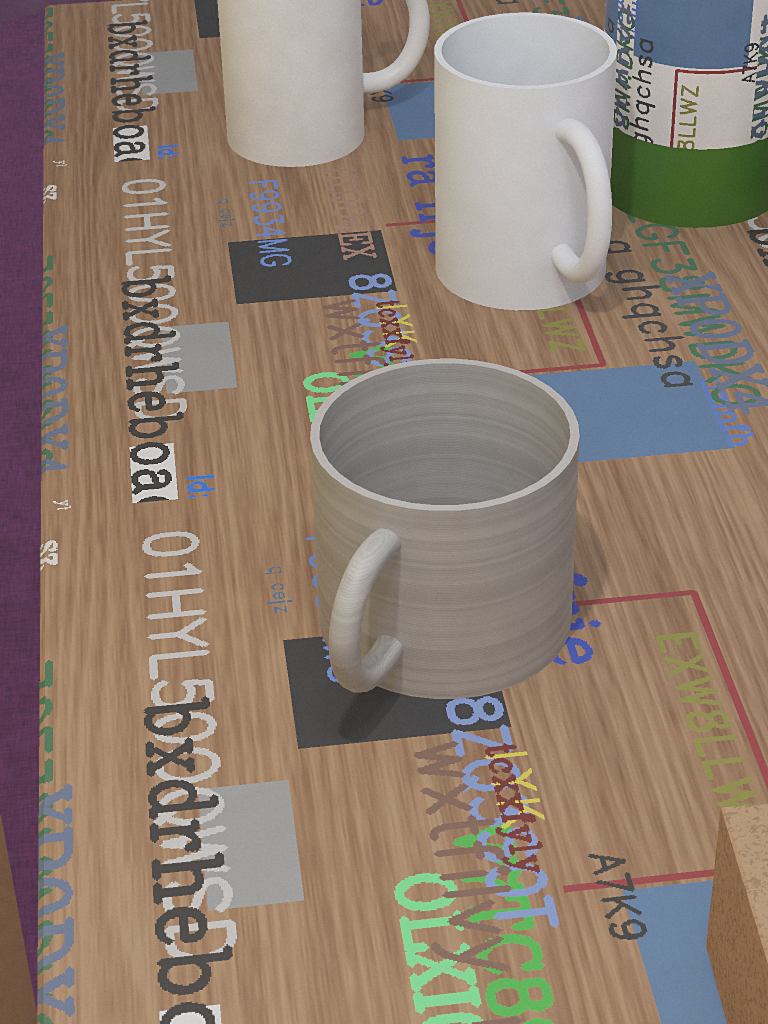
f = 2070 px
- Estimate how far the point at (695, 839) lies from the mug at (444, 564) in the physical scene. Give it in centimeters. Round it.
- I get 12 cm.
- What's the depth of the mug at (444, 564) in this frame? Give it in centimeters. Round it.
- Roughly 67 cm from the viewpoint.
- Tell me the distance between the camera and the point at (515, 524). Give it in centimeters. Round it.
- It's roughly 66 cm from the lens.
- the point at (210, 22) further from lens than the point at (685, 232)
- yes
